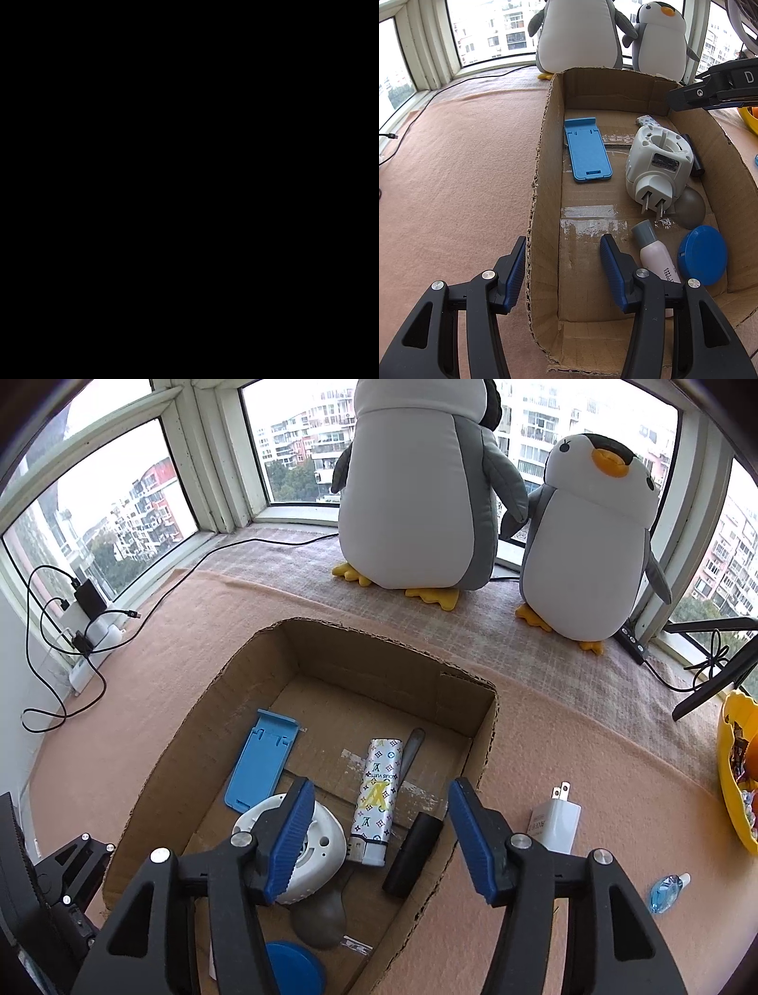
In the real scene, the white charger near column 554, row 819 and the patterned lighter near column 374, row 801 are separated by 109 mm, point to point.
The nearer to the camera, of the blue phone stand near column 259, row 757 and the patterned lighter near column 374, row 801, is the patterned lighter.
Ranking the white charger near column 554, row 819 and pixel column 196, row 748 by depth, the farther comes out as pixel column 196, row 748.
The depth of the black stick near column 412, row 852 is 152 mm.
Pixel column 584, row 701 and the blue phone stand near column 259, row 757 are 276 mm apart.
